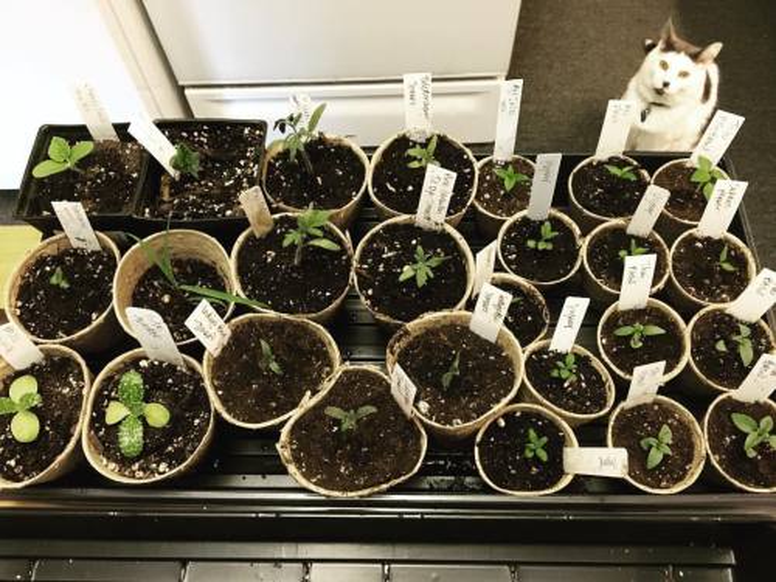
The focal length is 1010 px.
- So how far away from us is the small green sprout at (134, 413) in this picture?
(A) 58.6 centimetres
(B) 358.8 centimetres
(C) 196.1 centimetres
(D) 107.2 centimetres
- A
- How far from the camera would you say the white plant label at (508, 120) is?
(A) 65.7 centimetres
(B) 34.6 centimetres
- A
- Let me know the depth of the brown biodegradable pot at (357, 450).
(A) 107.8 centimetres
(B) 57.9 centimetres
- B
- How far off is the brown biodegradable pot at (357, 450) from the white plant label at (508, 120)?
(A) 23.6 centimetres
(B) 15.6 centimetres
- A
